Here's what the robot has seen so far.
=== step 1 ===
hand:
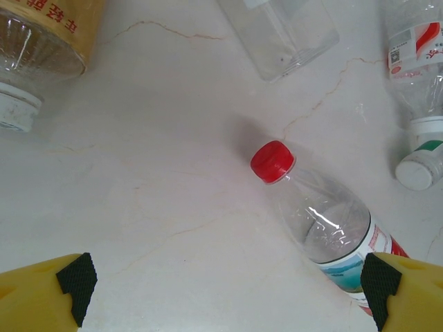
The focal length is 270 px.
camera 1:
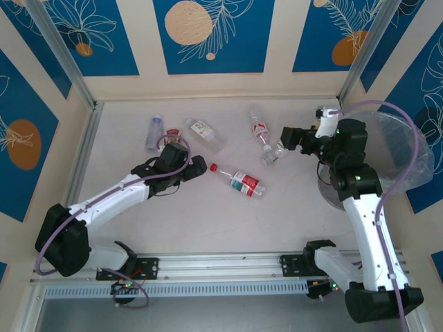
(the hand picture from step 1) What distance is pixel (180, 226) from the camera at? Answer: Looks like 8.3 inches.
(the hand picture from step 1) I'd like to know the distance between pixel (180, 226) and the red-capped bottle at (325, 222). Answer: roughly 5.7 inches
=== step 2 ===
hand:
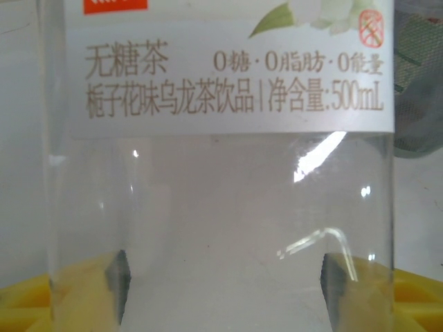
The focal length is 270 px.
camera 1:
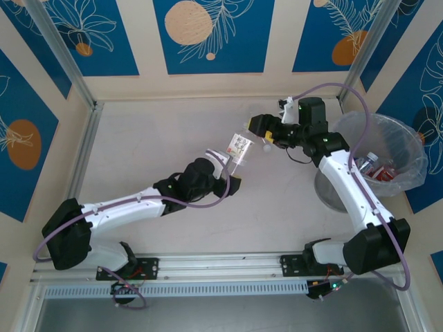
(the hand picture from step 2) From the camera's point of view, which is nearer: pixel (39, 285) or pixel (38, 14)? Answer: The nearer one is pixel (39, 285).
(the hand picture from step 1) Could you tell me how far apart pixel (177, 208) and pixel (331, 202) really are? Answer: Looks like 6.4 inches.
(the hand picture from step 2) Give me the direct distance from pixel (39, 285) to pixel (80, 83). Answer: Approximately 2.1 inches.
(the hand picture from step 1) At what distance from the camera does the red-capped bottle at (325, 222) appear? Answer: Looks like 10.4 inches.
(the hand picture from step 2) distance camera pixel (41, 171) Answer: 10.8 inches, roughly.
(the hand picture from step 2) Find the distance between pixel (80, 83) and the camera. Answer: Estimated at 2.5 inches.
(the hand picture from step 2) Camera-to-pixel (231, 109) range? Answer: Roughly 2.5 inches.
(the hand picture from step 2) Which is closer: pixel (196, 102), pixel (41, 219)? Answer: That's pixel (196, 102).
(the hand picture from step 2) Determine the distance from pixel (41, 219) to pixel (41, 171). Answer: I'd say 2.1 inches.
